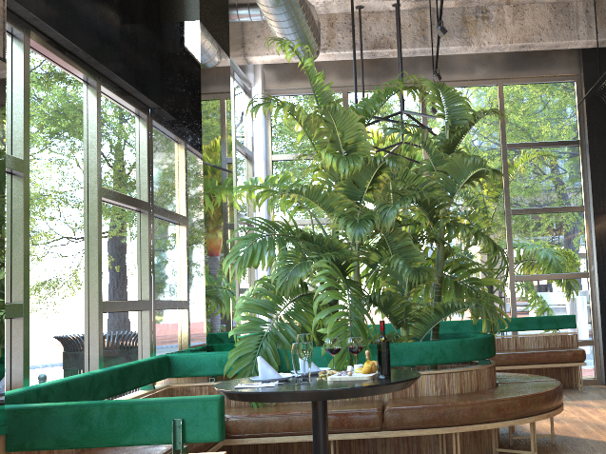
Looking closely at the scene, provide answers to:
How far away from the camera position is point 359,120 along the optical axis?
714 centimetres

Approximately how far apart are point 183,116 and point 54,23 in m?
1.86

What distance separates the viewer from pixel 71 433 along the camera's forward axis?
10.5 feet

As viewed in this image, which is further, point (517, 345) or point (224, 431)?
point (517, 345)

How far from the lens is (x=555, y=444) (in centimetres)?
625

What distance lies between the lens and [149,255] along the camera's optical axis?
624 centimetres

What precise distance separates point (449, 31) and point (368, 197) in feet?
7.34

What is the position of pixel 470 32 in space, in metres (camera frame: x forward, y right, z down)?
(9.49, 1.91, -2.23)

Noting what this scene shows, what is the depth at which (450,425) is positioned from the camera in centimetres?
538

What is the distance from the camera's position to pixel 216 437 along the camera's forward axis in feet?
10.3

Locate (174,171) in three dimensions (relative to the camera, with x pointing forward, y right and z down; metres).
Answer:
(6.32, -0.92, -0.41)

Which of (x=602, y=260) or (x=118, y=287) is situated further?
(x=602, y=260)

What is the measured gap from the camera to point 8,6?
4188 millimetres

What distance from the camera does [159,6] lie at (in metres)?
6.42

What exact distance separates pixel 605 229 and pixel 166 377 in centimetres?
594

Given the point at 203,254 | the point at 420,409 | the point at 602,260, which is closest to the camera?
the point at 420,409

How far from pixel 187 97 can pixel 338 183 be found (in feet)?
4.27

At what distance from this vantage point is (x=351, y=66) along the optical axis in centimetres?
1044

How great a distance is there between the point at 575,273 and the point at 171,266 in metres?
5.58

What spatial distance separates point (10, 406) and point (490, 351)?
3772 mm

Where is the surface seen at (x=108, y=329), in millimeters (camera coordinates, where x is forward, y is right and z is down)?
(5557, -1209, 645)

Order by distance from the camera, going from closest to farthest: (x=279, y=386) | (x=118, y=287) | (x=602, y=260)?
(x=279, y=386) → (x=118, y=287) → (x=602, y=260)
